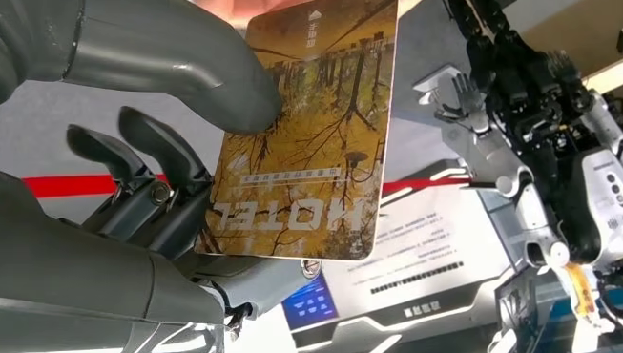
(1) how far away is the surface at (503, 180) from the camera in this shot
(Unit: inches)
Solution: Approximately 64.2 inches.
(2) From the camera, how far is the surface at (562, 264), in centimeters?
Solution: That's 158.3 centimeters.
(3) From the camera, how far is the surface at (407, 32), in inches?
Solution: Roughly 105.8 inches.
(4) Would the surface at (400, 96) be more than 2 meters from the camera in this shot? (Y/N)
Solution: Y
